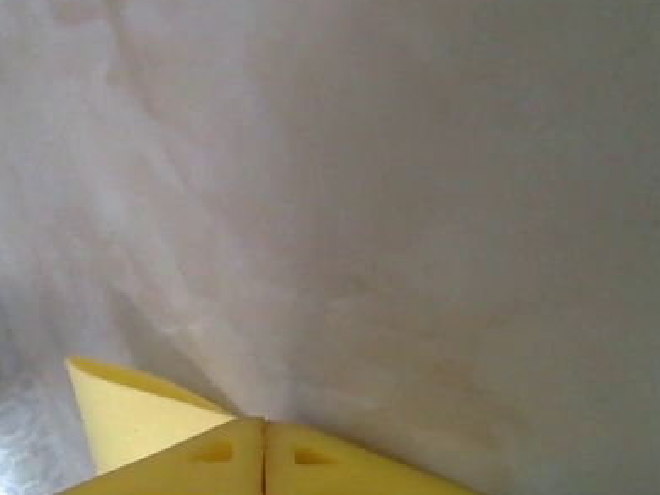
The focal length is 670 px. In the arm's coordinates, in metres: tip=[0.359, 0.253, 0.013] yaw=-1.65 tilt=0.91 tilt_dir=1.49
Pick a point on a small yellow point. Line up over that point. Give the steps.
Small yellow point: pixel (121, 402)
Going straight down, the gripper lands at: (296, 439)
Offset right in the image ≈ -0.047 m
Offset up in the image ≈ -0.024 m (measured in the arm's xy plane; from this camera angle, the point appears above the landing spot)
Image right, in the arm's axes = (cos(yaw), sin(yaw)) = (cos(-1.65), sin(-1.65)) = (-0.079, -0.997)
Image up, in the arm's axes = (-sin(yaw), cos(yaw)) = (0.997, -0.079)
Move = offset right × image right + offset up × image up = -0.047 × (-0.079, -0.997) + (-0.024) × (0.997, -0.079) = (-0.020, 0.049) m
Target = tip + move = (0.359, 0.253) + (-0.020, 0.049) = (0.339, 0.302) m
Distance to move = √((-0.020)² + 0.049²) = 0.053 m
Lined up to begin with (within 0.02 m)? 0.053 ≥ 0.02, so no
